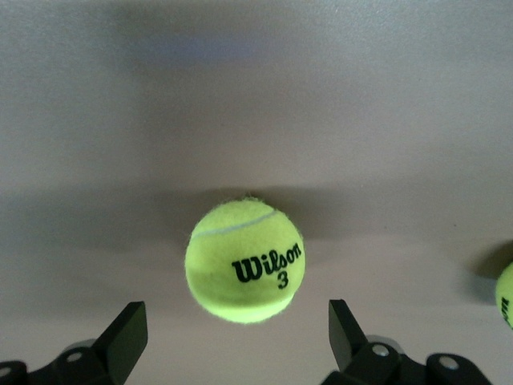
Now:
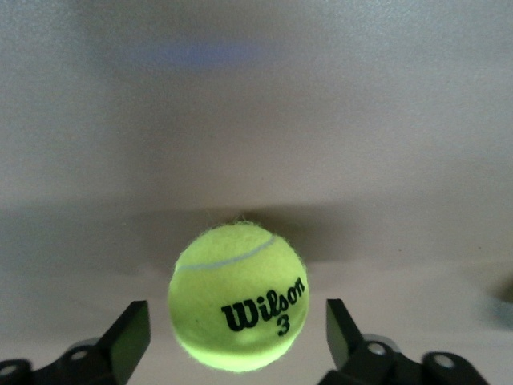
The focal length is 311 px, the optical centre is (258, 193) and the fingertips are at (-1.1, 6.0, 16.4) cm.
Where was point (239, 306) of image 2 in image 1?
[246, 261]
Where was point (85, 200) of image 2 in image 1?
[109, 183]
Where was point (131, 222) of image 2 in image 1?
[152, 201]
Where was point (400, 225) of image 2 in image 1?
[384, 204]
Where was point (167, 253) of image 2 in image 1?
[182, 227]
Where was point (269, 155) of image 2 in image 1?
[272, 141]
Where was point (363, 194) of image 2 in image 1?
[352, 176]
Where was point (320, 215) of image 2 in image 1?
[315, 194]
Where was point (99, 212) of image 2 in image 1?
[122, 193]
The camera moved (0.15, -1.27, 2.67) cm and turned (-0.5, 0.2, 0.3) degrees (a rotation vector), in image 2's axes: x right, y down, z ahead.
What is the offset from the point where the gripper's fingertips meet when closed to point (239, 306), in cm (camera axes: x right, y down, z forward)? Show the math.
In image 1: (246, 261)
Lens distortion: small
Corrected for the turn = (246, 261) rotated by (0.5, -0.2, -0.3) degrees = (245, 258)
Disparity in y = 258 - 306 = -48 px
Pixels from centre = 258 - 193 = 65 px
Depth = (focal length * move down - pixels from centre * move ahead) / disparity = (311 * (-1.27) - 65 * 2.67) / (-48) = (-394.97 - 173.55) / (-48) = -568.52 / (-48) = 11.8 cm
Right of the camera = (x - centre x) * depth / focal length = (239 - 258) * 11.8 / 311 = -0.7 cm
Down from the camera = (y - centre y) * depth / focal length = (306 - 193) * 11.8 / 311 = 4.3 cm
Offset = (right, down, depth) - fingertips = (-0.7, 4.3, 11.8) - (-1.1, 6.0, 16.4) = (0.4, -1.7, -4.6) cm
Would closing now pinch that exact spot? no
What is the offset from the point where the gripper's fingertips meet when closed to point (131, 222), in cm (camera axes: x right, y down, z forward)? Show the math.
In image 1: (152, 201)
Lens distortion: small
Corrected for the turn = (152, 201) rotated by (0.5, -0.2, -0.3) degrees = (151, 199)
Disparity in y = 199 - 222 = -23 px
Pixels from centre = 199 - 193 = 6 px
Depth = (focal length * move down - pixels from centre * move ahead) / disparity = (311 * (-1.27) - 6 * 2.67) / (-23) = (-394.97 - 16.02) / (-23) = -410.99 / (-23) = 17.9 cm
Right of the camera = (x - centre x) * depth / focal length = (131 - 258) * 17.9 / 311 = -7.3 cm
Down from the camera = (y - centre y) * depth / focal length = (222 - 193) * 17.9 / 311 = 1.7 cm
Offset = (right, down, depth) - fingertips = (-7.3, 1.7, 17.9) - (-1.1, 6.0, 16.4) = (-6.2, -4.3, 1.5) cm
Would closing now pinch that exact spot? no
